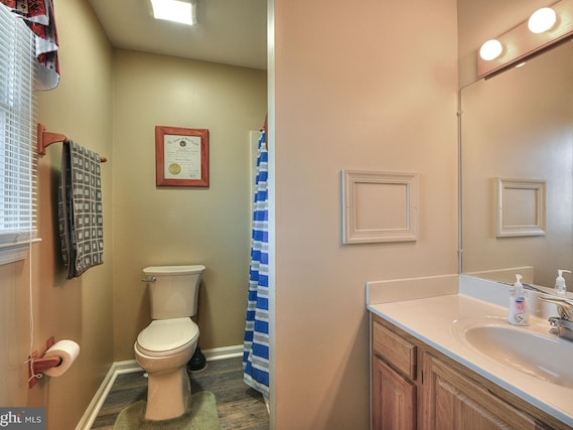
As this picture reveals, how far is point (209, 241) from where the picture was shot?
2.41m

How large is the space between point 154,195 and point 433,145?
2.10m

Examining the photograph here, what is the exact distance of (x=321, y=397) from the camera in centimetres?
129

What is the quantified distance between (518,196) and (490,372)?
37.6 inches

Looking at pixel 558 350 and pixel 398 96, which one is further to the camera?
pixel 398 96

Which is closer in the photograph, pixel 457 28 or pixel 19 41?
pixel 19 41

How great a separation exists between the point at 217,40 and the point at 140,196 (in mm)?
1386

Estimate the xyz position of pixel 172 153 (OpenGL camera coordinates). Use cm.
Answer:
(-96, 52, -233)

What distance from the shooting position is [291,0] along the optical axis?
4.05 ft

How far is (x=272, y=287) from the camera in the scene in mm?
1273

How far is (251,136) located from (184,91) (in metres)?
0.66

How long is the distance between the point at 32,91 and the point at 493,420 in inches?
79.6

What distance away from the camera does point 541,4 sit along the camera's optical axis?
3.77ft

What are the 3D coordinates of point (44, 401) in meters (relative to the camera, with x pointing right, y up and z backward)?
(-1.07, -0.82, -1.25)

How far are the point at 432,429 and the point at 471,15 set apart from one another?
1.99 m

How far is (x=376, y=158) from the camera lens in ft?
4.42

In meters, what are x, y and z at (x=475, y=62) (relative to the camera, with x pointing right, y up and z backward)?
(1.02, 0.82, -1.42)

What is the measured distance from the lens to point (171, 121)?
2.33m

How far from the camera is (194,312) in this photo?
223 centimetres

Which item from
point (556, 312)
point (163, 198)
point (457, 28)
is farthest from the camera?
point (163, 198)

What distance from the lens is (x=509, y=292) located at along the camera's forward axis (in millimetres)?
1214

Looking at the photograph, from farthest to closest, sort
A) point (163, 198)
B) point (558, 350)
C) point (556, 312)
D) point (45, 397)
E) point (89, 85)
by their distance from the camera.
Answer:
1. point (163, 198)
2. point (89, 85)
3. point (45, 397)
4. point (556, 312)
5. point (558, 350)

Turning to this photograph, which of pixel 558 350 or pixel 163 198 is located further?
pixel 163 198
